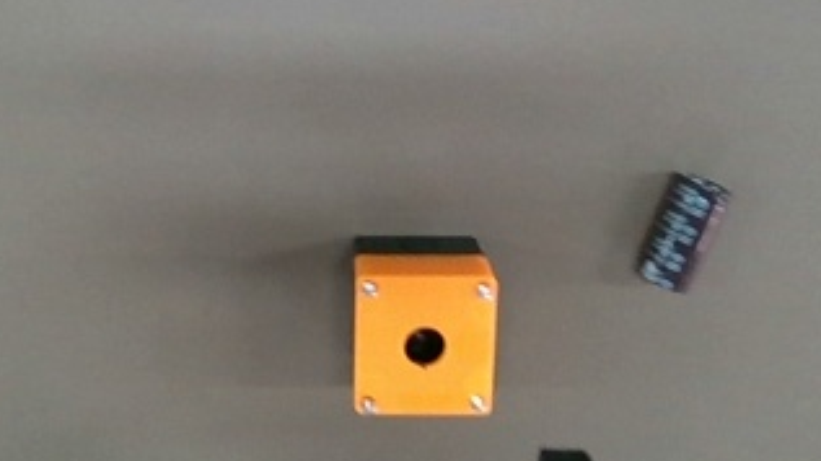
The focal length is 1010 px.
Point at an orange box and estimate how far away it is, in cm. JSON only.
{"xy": [426, 288], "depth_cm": 51.5}
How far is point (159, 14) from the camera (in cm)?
54.6
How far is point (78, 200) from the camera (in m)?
0.570
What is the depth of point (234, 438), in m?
0.603
